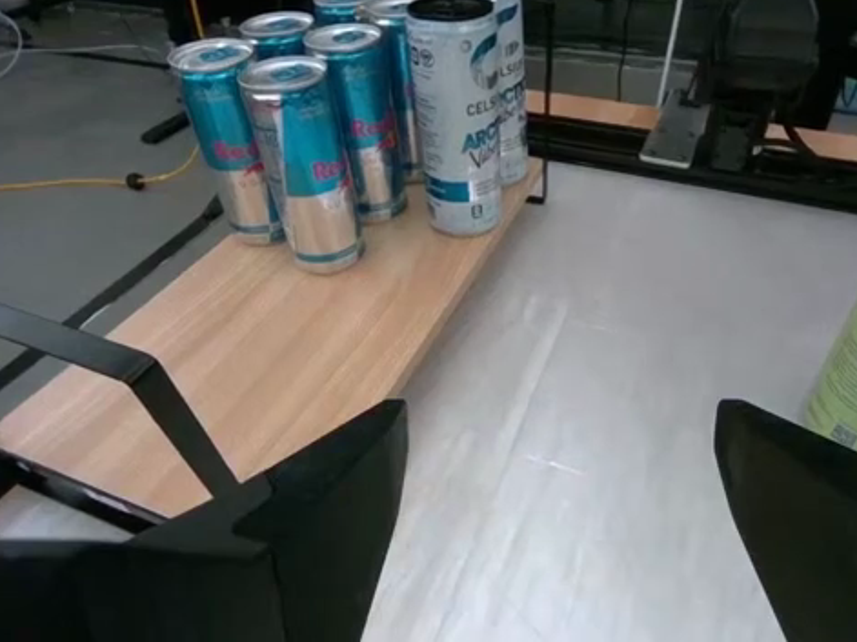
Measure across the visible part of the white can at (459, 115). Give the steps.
Real size ~ 5.3 cm
Edge pixels: (420, 118), (500, 112)
Size in the image = sqrt((500 - 420)**2 + (118 - 112)**2) = 80 px
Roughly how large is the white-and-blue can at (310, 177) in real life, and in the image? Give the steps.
Real size ~ 13.6 cm
Edge pixels: (278, 58), (336, 270)
Size in the image = sqrt((336 - 278)**2 + (270 - 58)**2) = 220 px
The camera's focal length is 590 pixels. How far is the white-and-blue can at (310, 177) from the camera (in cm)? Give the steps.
Distance from the camera = focal length * real size / size in the image = 590 * 13.6 / 220 = 36.5 cm
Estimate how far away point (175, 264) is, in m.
1.925
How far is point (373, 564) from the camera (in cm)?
8.8
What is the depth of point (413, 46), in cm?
35.9
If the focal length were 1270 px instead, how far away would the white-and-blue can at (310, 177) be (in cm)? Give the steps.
Distance from the camera = focal length * real size / size in the image = 1270 * 13.6 / 220 = 78.5 cm
